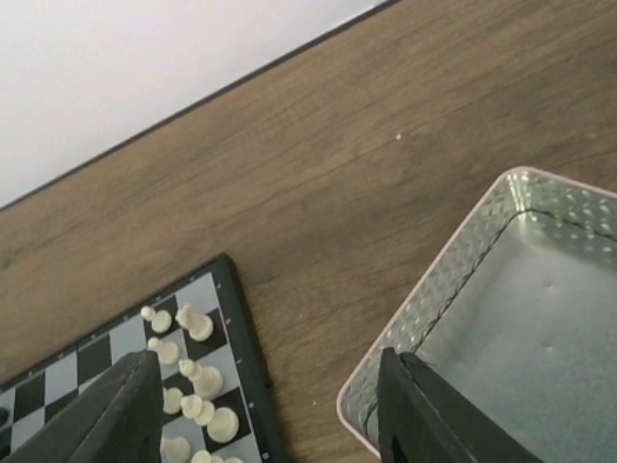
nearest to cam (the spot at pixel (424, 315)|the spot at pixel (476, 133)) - the spot at pixel (424, 315)
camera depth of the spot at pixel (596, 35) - 0.399 m
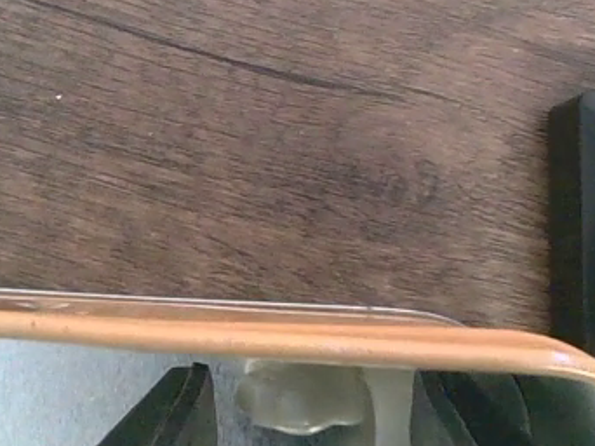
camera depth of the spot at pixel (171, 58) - 0.125 m
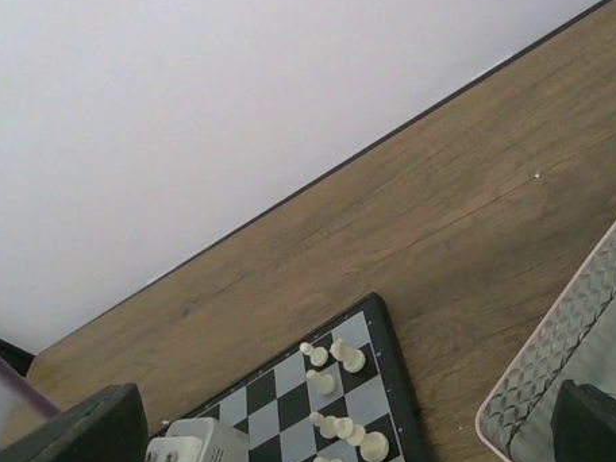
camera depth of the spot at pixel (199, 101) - 0.600 m
